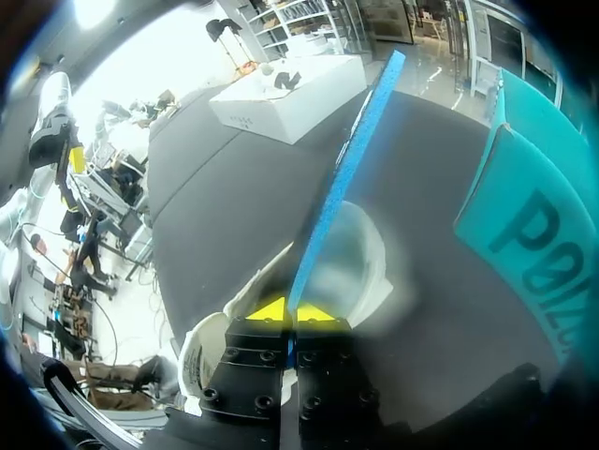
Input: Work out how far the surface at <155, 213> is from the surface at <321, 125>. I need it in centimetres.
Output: 49.9
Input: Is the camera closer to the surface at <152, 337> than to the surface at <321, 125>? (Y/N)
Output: N
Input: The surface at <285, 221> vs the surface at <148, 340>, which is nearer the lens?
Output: surface at <285, 221>
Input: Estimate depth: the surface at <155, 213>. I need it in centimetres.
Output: 47.3
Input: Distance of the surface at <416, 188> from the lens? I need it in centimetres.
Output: 23.1
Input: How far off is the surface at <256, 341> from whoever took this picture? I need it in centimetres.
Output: 7.4
